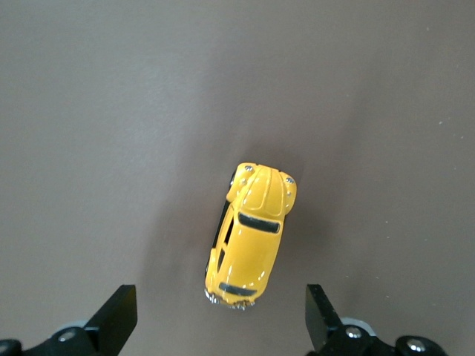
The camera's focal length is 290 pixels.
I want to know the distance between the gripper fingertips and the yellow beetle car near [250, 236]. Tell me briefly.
The separation between the fingertips and the yellow beetle car near [250, 236] measures 4.2cm.

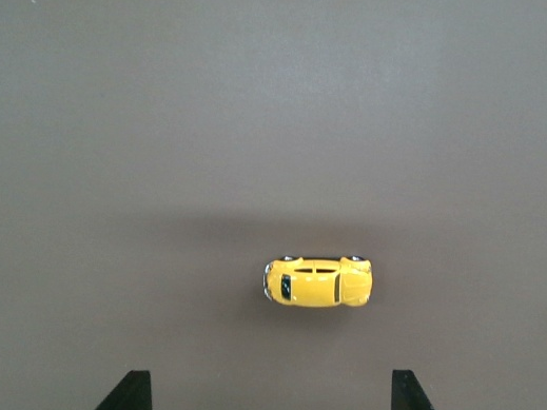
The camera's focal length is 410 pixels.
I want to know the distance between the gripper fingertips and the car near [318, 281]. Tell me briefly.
The separation between the fingertips and the car near [318, 281] measures 23.2cm.

